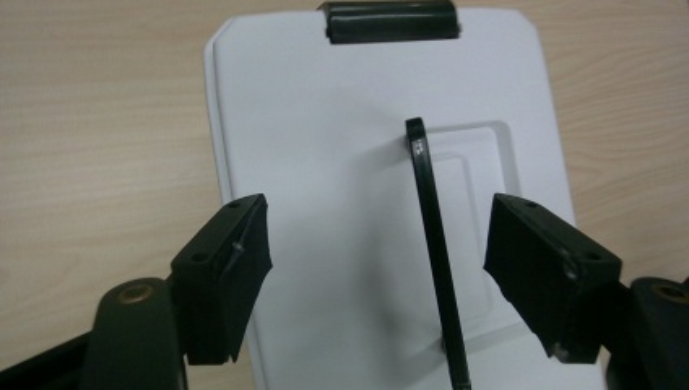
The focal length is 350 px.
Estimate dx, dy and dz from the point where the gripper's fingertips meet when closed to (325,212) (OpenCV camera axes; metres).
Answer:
(-0.018, 0.000, 0.044)

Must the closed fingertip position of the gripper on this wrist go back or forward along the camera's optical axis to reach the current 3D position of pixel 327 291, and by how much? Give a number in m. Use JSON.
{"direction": "forward", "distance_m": 0.042}

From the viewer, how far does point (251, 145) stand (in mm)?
151

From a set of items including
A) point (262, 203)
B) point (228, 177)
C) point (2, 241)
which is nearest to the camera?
point (262, 203)

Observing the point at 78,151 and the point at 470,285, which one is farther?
the point at 78,151

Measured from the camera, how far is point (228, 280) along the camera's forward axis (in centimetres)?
7.3

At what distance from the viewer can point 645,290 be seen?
2.57 inches

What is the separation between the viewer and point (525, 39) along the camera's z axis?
0.19 metres

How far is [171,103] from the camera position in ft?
0.90

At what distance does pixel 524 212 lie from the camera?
3.46 inches

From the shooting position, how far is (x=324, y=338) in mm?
154

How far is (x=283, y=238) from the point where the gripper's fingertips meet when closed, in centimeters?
5.4

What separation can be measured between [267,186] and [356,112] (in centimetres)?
5.3

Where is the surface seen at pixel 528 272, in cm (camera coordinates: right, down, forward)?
(4.4, 1.8, 8.4)

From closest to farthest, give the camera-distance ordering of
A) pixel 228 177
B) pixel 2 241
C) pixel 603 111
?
pixel 228 177 < pixel 2 241 < pixel 603 111

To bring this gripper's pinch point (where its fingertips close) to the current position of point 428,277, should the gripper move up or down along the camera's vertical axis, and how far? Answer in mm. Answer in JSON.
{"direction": "down", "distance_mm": 31}

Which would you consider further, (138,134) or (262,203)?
(138,134)

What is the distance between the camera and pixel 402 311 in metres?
0.16

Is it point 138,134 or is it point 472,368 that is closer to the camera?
point 472,368

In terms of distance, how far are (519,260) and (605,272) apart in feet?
0.07

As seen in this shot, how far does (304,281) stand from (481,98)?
0.13m

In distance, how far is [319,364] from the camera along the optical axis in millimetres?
153

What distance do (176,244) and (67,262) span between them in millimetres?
73

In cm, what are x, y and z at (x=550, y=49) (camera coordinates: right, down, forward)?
(21.8, -15.5, 37.1)

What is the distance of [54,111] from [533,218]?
1.029ft

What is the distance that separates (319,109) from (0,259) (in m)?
0.25

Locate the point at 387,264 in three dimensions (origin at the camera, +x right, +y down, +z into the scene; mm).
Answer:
(20, 32, 163)
